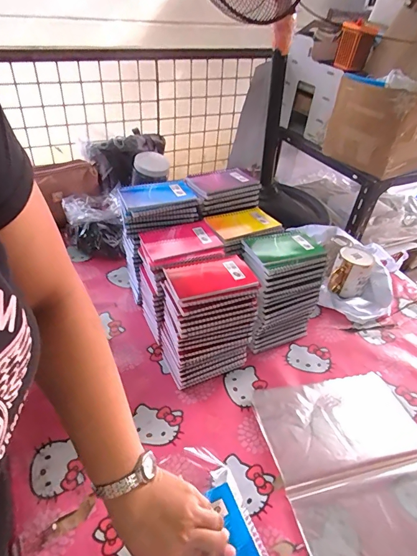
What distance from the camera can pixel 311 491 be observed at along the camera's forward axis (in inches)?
20.64

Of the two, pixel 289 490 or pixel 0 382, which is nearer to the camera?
pixel 0 382

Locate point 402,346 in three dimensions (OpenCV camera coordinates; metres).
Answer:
(0.390, 0.137, 0.752)

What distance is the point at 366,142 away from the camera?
0.959 meters

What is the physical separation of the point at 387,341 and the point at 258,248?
342 millimetres

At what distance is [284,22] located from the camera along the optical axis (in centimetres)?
78.7

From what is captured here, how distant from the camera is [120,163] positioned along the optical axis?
3.381 ft

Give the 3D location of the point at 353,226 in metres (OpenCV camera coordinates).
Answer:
(0.428, -0.151, 1.103)

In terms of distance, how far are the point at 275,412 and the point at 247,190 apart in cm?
42.2

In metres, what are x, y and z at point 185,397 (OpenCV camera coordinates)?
(-0.040, 0.202, 0.635)

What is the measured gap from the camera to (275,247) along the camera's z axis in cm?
66.3

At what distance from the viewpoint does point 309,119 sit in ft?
3.738

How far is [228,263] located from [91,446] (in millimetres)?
345

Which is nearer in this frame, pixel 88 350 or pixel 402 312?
pixel 88 350

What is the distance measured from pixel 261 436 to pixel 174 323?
0.222 meters

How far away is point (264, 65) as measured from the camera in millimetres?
1142

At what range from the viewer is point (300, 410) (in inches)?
24.40

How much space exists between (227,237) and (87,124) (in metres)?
0.641

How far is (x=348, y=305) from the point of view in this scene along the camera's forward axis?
815mm

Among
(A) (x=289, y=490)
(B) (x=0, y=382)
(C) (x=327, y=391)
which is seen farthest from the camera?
(C) (x=327, y=391)

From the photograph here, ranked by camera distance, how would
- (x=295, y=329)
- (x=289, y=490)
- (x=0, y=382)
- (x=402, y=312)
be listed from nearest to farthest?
(x=0, y=382), (x=289, y=490), (x=295, y=329), (x=402, y=312)

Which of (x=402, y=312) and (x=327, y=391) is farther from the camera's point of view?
(x=402, y=312)

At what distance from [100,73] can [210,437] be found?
37.67 inches
